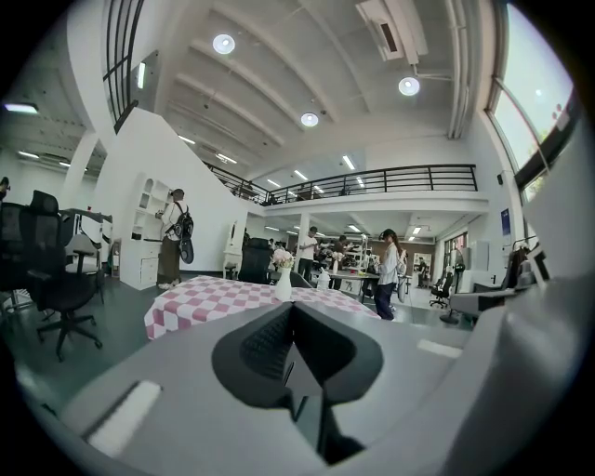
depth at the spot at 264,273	2.1 m
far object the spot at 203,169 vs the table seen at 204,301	the spot at 203,169
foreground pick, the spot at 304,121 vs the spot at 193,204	the spot at 193,204
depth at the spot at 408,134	3.1 m
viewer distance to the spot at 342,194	4.4 m
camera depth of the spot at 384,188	3.5 m
